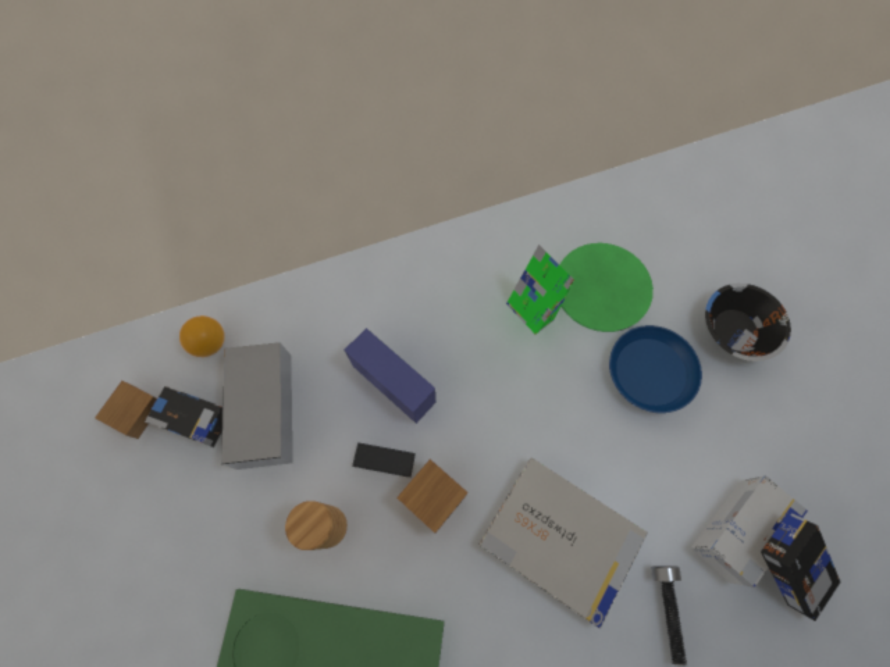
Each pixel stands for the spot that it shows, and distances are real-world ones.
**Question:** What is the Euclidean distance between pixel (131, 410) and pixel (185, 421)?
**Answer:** 0.054 m.

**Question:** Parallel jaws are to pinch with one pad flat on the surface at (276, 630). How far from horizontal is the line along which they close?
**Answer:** 90 deg.

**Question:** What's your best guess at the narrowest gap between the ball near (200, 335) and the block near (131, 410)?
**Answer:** 0.049 m.

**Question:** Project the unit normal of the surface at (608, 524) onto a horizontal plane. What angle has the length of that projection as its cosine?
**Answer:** 90 deg.

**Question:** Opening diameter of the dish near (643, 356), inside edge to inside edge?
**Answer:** 0.083 m.

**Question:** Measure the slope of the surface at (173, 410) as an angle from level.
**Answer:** 0 deg.

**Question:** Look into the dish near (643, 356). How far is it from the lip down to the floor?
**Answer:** 0.012 m.

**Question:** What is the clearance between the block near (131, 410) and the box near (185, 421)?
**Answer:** 0.006 m.

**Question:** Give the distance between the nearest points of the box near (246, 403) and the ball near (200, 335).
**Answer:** 0.016 m.

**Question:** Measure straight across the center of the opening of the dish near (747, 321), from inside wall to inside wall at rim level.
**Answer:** 0.071 m.

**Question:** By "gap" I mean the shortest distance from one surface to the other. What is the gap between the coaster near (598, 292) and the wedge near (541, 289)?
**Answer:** 0.014 m.

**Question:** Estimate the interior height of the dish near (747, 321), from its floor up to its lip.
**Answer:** 0.023 m.

